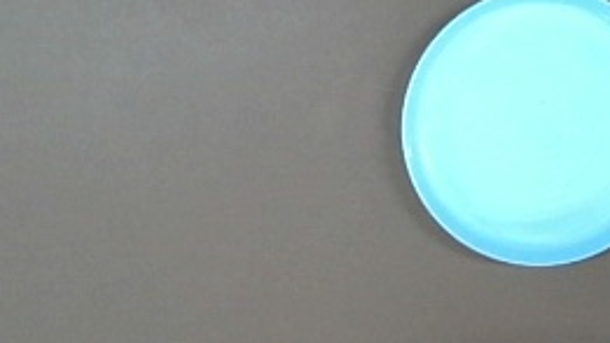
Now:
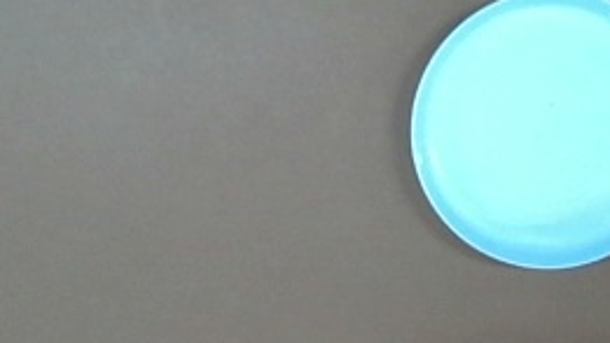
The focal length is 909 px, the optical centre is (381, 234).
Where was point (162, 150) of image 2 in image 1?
[153, 143]
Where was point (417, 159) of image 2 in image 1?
[407, 155]
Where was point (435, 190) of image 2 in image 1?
[426, 186]
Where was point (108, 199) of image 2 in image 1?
[99, 191]
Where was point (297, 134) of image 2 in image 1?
[289, 128]
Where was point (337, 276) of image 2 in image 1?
[327, 271]
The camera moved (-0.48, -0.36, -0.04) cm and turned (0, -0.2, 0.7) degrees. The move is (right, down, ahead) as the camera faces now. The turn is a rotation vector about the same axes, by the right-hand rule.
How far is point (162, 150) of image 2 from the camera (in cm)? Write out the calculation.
Match in image 1: (153, 143)
Lens distortion: small
With the camera's turn undone = (153, 143) rotated by (0, 0.2, -0.7) degrees = (155, 146)
Parallax in x = 155 - 162 = -7 px, too small to triangulate
Depth by eye: about 63.8 cm
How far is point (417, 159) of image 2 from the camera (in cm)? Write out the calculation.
Match in image 1: (407, 155)
Lens distortion: small
With the camera's turn undone = (407, 155) rotated by (0, 0.2, -0.7) degrees = (409, 155)
Parallax in x = 409 - 417 = -8 px, too small to triangulate
Depth by eye: about 61.4 cm
